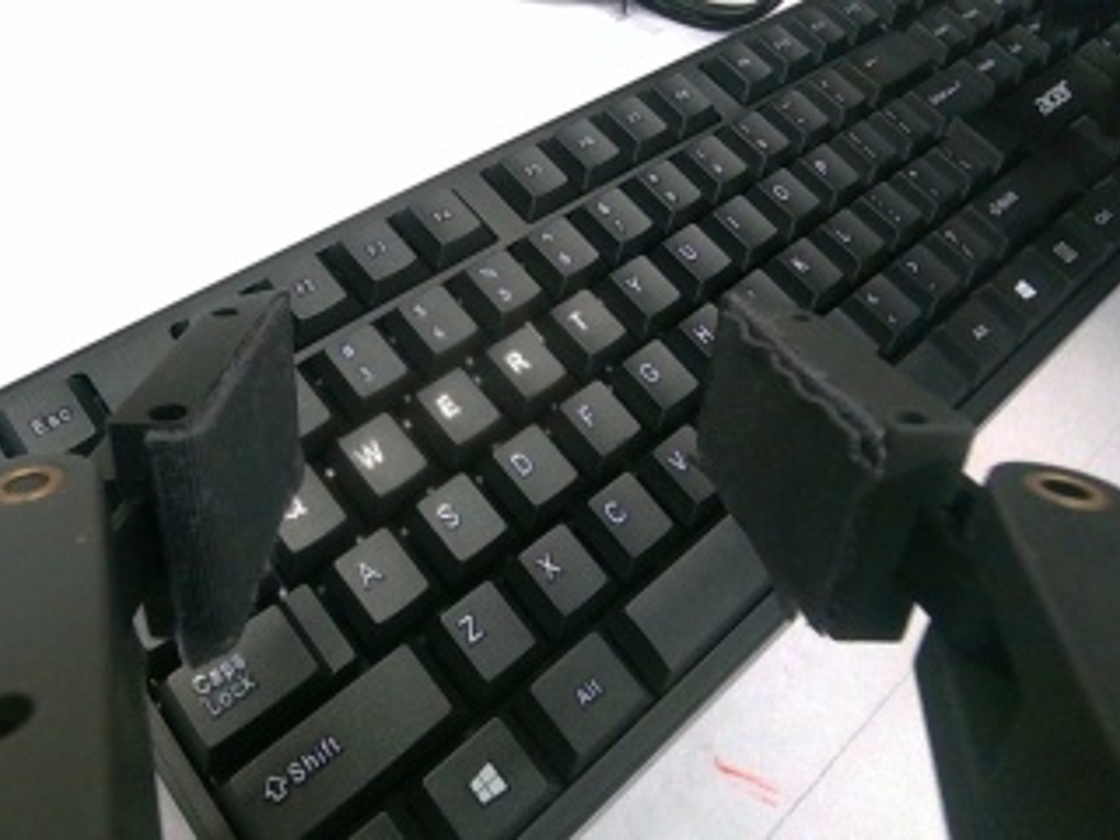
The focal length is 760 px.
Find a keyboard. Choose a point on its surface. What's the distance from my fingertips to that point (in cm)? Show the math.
Where the fingertips would meet: at (485, 387), depth ≈ 10.8 cm
Keyboard: at (866, 169), depth ≈ 20.9 cm
Ahead = object depth - fingertip depth = 20.9 - 10.8 = 10.1 cm
Right of the fingertips ≈ 11.0 cm
Down from the fingertips ≈ -6.5 cm
Distance = √(ahead² + right² + down²) = √(10.1² + 11.0² + (-6.5)²) = 16.3 cm
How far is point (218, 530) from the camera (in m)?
0.080
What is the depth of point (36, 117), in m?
0.199
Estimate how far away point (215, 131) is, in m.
0.207
